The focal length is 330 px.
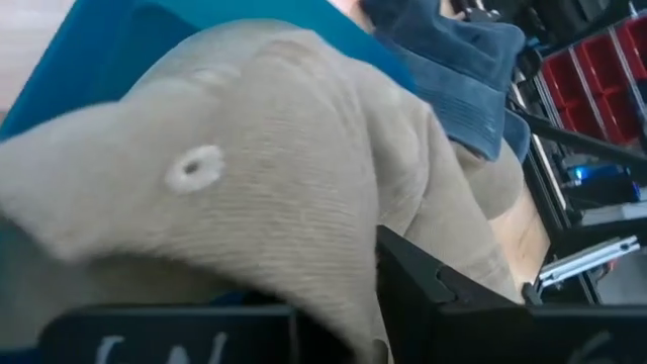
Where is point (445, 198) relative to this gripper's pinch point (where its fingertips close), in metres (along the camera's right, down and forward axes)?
(0.039, -0.013, 0.026)

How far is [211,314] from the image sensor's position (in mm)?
34

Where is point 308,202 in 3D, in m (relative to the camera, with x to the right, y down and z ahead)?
(-0.004, 0.004, 0.073)

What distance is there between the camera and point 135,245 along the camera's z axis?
65 millimetres

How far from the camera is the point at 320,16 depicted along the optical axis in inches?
8.09

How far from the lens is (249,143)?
74 mm

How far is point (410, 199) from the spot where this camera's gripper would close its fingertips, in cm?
2.9

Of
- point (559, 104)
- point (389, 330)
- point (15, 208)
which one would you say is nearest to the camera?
point (15, 208)

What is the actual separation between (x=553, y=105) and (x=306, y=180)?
4625 millimetres

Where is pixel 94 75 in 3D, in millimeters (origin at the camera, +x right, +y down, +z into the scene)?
(-112, -53, 156)

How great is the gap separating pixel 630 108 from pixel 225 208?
15.143 feet

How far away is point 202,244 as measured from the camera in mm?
65

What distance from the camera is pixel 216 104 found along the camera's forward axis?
3.12 inches

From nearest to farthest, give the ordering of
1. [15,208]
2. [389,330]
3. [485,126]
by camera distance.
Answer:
1. [15,208]
2. [389,330]
3. [485,126]

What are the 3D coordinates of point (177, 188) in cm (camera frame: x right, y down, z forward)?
(-3.1, 0.1, 6.8)

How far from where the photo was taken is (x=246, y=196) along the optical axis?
69 millimetres

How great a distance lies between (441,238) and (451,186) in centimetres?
2.4

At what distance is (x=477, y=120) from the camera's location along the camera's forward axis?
286 millimetres

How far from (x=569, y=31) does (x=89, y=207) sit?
0.64 m

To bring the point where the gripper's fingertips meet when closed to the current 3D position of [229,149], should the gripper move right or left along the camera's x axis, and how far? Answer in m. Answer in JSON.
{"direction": "left", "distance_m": 0.032}

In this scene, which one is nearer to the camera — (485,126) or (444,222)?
(444,222)

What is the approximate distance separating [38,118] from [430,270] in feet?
0.42

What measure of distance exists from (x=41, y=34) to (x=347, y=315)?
195 mm

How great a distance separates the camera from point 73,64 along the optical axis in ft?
0.40

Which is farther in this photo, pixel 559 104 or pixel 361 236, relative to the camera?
pixel 559 104

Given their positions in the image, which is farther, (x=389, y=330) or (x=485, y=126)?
(x=485, y=126)

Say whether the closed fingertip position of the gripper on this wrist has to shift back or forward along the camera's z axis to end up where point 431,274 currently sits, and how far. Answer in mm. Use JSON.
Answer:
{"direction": "back", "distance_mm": 39}
